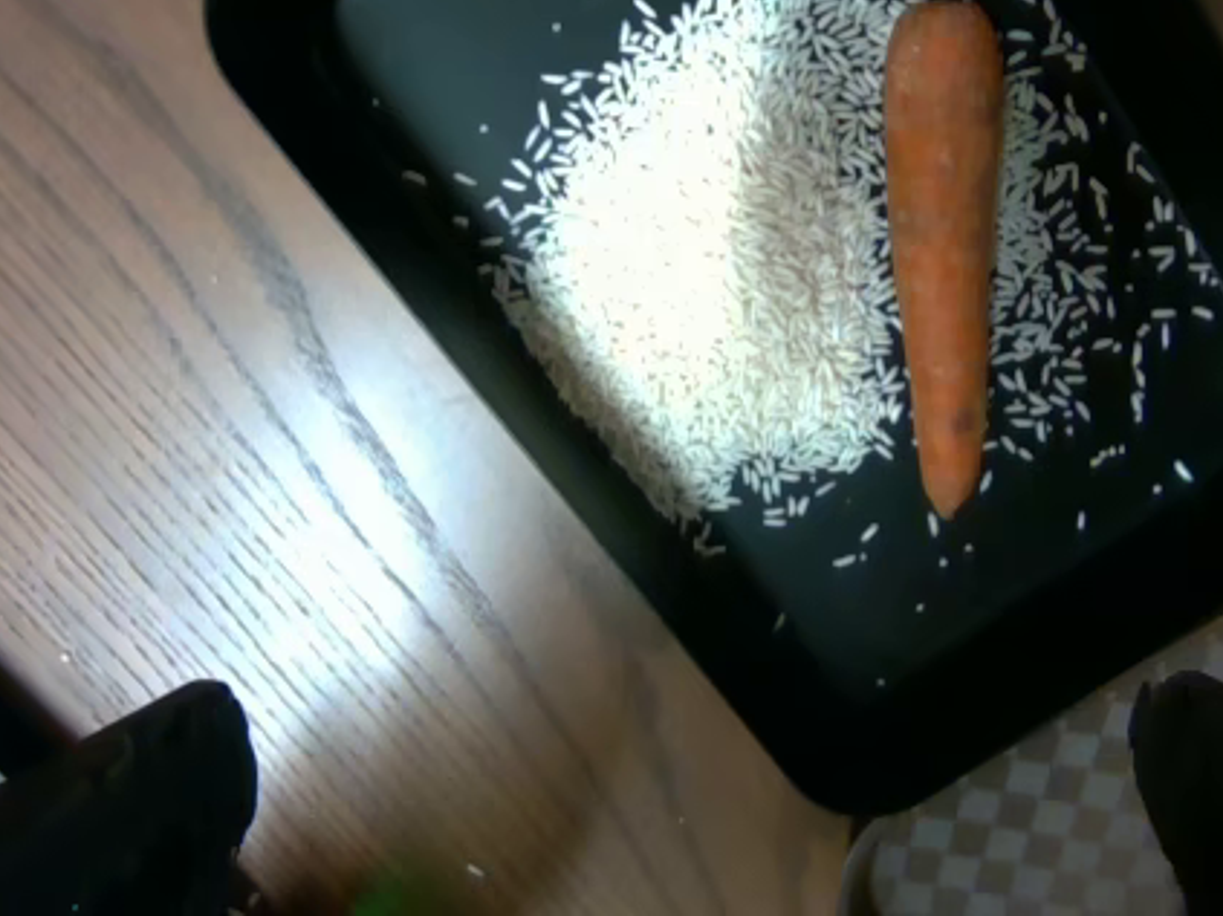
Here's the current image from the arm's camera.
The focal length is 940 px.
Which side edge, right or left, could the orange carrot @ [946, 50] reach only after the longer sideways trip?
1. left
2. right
1. left

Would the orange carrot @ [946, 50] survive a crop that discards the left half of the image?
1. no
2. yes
2. yes

